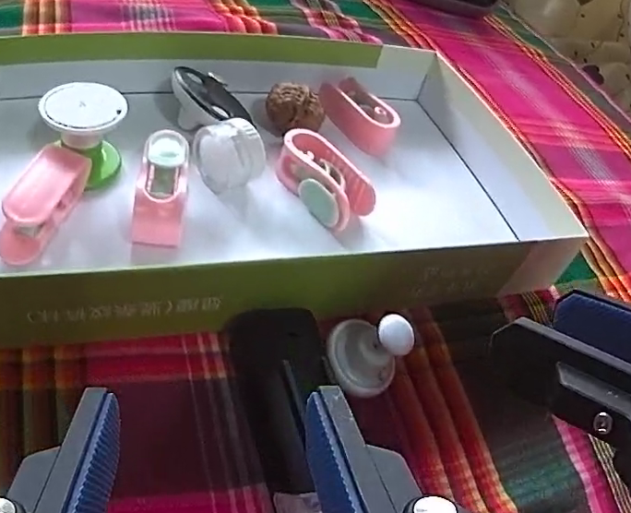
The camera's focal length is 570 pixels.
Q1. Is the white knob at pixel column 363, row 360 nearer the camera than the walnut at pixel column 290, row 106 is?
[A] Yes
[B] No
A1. A

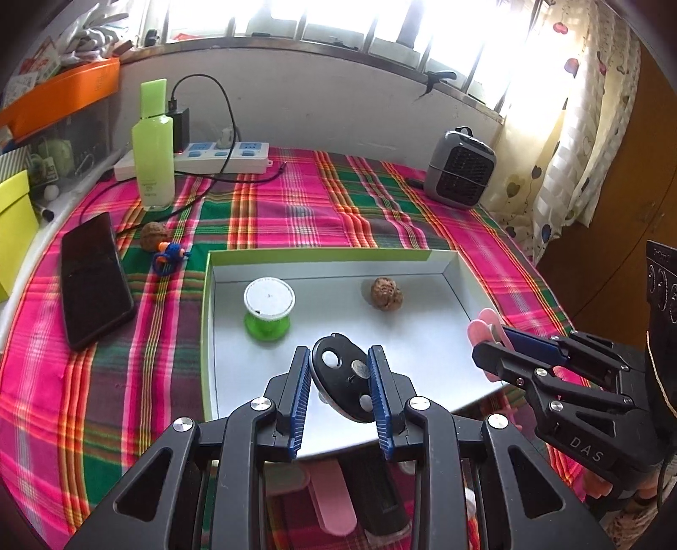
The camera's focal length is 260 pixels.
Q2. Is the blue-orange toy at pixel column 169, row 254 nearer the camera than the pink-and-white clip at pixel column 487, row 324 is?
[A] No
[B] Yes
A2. A

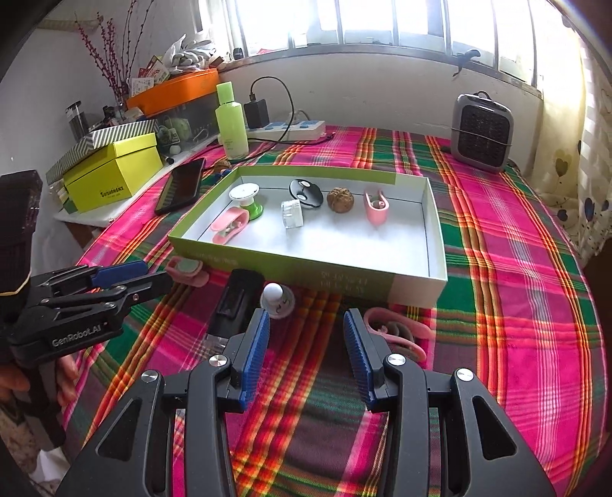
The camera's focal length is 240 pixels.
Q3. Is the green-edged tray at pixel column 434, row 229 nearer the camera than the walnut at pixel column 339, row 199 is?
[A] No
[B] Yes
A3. B

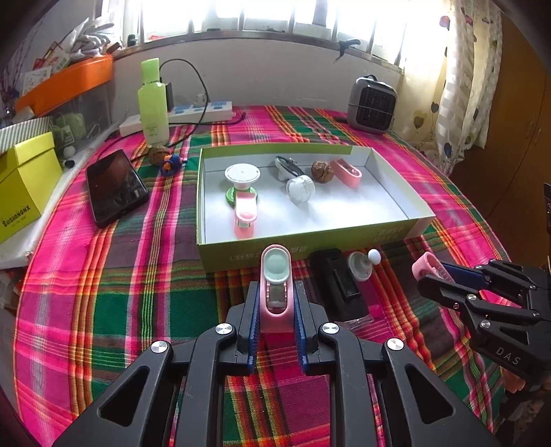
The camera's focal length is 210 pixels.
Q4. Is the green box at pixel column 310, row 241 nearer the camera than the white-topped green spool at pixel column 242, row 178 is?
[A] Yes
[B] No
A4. A

